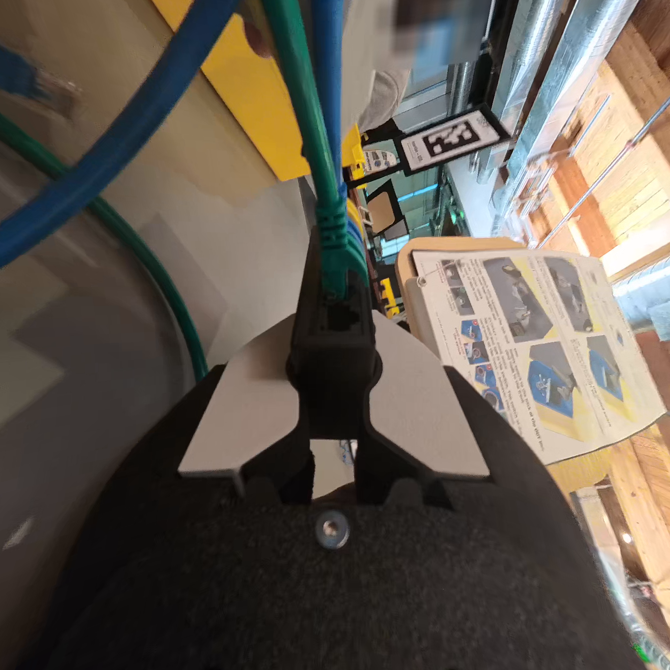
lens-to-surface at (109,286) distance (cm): 10.1
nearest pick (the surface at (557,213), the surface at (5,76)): surface at (5,76)
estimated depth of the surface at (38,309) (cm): 7.9
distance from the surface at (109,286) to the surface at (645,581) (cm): 654.0
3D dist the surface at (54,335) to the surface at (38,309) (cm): 0.8
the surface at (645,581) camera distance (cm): 378.2
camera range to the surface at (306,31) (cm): 6.0
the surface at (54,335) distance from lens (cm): 8.2
